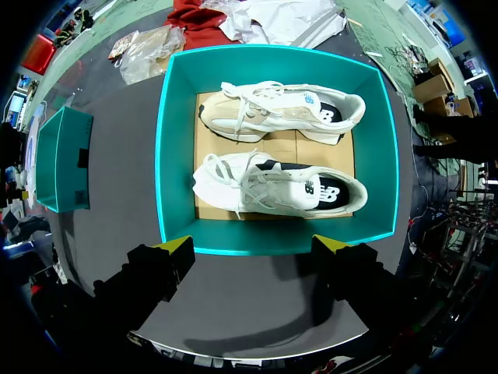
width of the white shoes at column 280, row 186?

8.2cm.

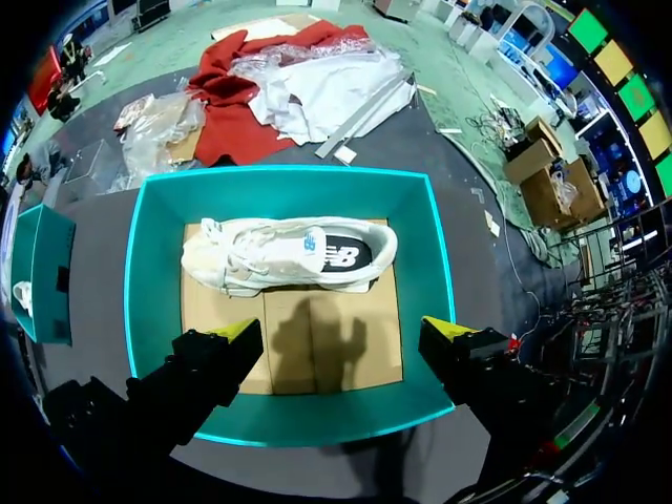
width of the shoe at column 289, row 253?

7.6cm.

